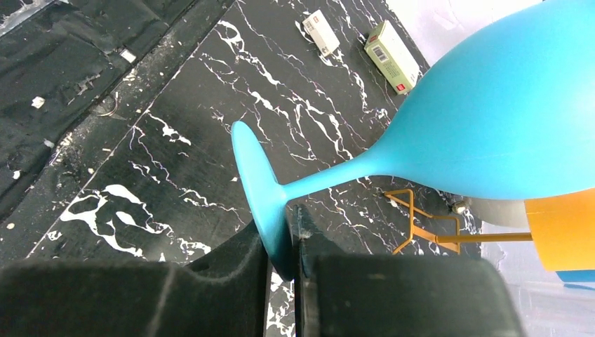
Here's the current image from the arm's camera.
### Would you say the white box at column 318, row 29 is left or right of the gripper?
right

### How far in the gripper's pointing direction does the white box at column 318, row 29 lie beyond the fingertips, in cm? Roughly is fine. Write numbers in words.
thirty-two centimetres

